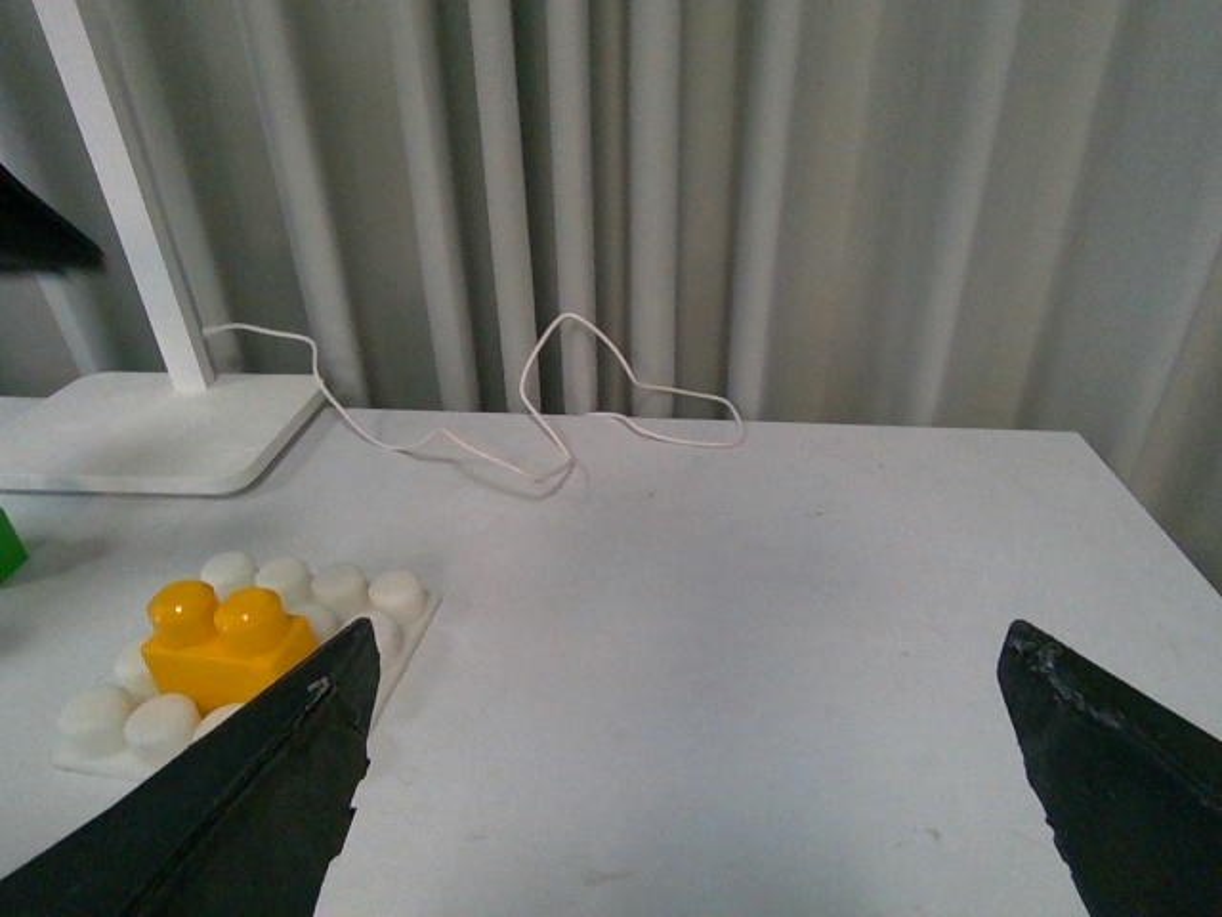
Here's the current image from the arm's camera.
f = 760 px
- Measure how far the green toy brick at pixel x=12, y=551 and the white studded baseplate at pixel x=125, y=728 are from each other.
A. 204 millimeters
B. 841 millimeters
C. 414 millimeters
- A.
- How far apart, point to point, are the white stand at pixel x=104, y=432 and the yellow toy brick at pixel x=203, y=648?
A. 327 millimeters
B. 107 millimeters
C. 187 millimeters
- A.
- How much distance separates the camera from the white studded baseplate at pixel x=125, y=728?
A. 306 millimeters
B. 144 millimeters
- A.
